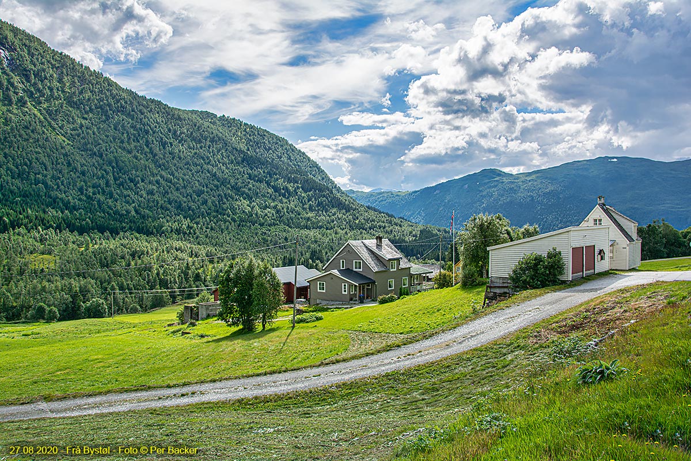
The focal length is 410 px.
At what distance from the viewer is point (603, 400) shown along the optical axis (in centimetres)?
600

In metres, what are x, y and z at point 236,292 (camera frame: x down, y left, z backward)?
(5.54, 9.72, -36.44)

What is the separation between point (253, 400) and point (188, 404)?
10.0ft

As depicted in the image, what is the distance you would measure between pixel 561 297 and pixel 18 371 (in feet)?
113

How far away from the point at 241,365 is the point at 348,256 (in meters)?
36.1

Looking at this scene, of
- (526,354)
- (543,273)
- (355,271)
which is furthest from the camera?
(355,271)

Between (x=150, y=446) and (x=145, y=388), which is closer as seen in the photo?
(x=150, y=446)

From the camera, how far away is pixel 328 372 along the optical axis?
17516 millimetres

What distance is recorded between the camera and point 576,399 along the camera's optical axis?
6.43 meters

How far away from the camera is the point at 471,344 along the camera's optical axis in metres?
16.7

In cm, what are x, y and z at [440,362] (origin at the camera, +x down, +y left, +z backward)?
(485, -352, -1502)

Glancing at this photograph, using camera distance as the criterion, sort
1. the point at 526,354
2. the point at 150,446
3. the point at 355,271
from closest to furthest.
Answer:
1. the point at 150,446
2. the point at 526,354
3. the point at 355,271

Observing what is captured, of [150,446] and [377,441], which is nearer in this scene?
[377,441]

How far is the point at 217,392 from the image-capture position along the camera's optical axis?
17641 millimetres

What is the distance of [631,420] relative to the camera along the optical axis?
5.08 m

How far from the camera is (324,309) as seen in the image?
5059 cm

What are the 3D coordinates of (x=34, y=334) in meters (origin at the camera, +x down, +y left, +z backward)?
(13.90, 41.63, -54.44)

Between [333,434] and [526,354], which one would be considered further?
[526,354]

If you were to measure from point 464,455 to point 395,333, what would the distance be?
18909 mm

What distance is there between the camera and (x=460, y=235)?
132 ft

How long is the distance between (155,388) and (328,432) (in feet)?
47.6

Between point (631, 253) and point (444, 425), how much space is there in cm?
4085

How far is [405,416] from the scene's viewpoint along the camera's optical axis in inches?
399
